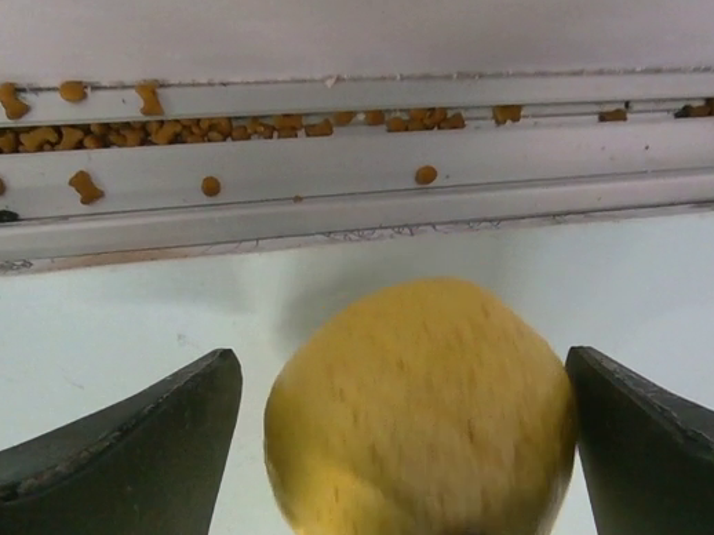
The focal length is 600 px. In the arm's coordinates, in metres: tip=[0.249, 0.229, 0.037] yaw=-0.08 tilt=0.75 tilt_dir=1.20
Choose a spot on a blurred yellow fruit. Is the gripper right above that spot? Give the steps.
Blurred yellow fruit: at (418, 432)
Where the gripper would land: (400, 363)
Error right in the image ≈ -0.006 m (as if seen from straight overhead; perspective puts the point's pixel right of the landing spot)
Error up in the image ≈ -0.003 m
Image right, in the arm's axes = (cos(yaw), sin(yaw)) = (cos(-0.08), sin(-0.08)) = (0.997, -0.080)
Image up, in the arm's axes = (-sin(yaw), cos(yaw)) = (0.080, 0.997)
Move = error right * image right + error up * image up = -0.006 * (0.997, -0.080) + (-0.003) * (0.080, 0.997) = (-0.006, -0.003) m
New position = tip + move = (0.249, 0.229) + (-0.006, -0.003) = (0.243, 0.226) m
Distance to move = sqrt((-0.006)^2 + (-0.003)^2) = 0.007 m
Lined up (within 0.02 m)? 0.007 < 0.02, so yes
